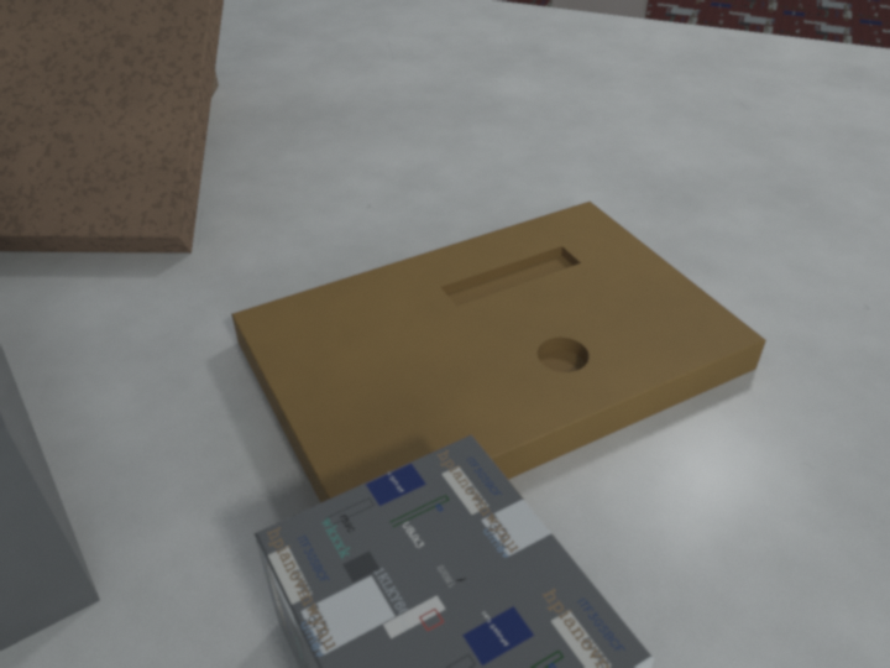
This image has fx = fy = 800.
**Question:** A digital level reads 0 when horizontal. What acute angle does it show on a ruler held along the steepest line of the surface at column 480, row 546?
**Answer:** About 0 deg.

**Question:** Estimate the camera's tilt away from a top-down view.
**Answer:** About 49 deg.

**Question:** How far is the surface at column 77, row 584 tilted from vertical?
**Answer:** About 0 deg.

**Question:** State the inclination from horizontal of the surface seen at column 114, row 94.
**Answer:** About 30 deg.

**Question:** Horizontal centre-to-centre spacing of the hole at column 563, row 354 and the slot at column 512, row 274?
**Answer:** About 2 in.

